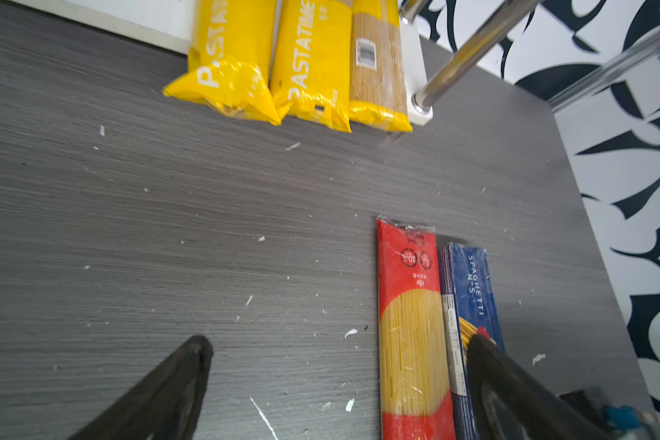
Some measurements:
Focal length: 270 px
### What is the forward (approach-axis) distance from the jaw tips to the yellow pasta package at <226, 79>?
Approximately 166 mm

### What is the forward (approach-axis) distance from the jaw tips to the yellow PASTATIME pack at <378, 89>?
Approximately 254 mm

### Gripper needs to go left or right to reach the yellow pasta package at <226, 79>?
Left

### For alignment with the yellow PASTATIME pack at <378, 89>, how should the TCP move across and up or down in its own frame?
53 mm right / 60 mm up

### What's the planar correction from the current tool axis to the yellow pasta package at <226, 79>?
83 mm left / 75 mm up

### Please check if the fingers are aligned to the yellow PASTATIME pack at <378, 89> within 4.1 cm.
No

